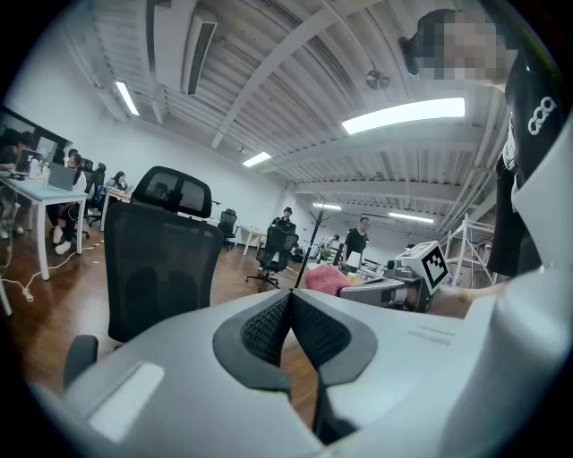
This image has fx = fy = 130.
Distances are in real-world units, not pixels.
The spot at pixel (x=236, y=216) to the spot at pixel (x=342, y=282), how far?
A straight line from the spot at pixel (x=236, y=216) to the spot at pixel (x=342, y=282) would be 413.1 centimeters long.
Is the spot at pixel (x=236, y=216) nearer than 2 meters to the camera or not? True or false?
false
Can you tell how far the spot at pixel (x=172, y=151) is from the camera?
The range from the camera to the spot at pixel (x=172, y=151) is 255.3 centimeters.
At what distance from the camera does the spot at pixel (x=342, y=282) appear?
The distance from the camera to the spot at pixel (x=342, y=282) is 22.0 centimeters.
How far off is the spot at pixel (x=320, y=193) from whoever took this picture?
The spot at pixel (x=320, y=193) has a depth from the camera of 420.7 centimeters.
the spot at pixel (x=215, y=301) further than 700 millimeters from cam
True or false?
true
